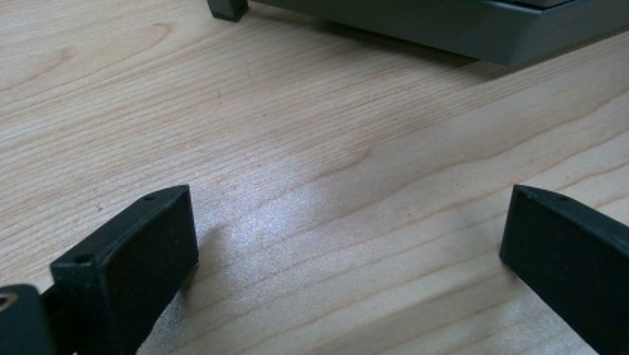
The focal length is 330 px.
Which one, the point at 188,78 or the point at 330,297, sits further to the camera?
the point at 188,78

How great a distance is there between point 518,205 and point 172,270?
86mm

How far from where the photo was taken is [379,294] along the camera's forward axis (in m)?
0.100

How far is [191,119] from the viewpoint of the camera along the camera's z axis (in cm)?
13.4

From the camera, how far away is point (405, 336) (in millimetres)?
94

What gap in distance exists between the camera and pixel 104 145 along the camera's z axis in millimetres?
129

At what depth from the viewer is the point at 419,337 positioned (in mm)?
94

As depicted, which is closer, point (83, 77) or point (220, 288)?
point (220, 288)

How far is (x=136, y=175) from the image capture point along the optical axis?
0.401 ft

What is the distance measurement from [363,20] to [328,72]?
0.027 metres

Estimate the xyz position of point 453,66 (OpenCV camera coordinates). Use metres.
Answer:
(0.063, -0.050, 0.146)

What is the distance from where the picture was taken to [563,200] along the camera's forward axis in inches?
2.96

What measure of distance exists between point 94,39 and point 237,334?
0.157 metres

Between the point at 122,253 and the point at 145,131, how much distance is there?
0.281ft

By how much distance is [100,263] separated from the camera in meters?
0.055

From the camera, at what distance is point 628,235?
6.2 cm

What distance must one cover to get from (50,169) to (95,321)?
0.097 metres

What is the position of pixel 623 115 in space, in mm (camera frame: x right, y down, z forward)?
(124, -25, 130)

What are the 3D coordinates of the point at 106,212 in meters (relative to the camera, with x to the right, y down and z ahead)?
(-0.075, 0.013, 0.116)

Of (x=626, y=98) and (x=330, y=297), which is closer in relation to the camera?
(x=330, y=297)

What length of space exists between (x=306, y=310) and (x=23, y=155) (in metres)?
0.126
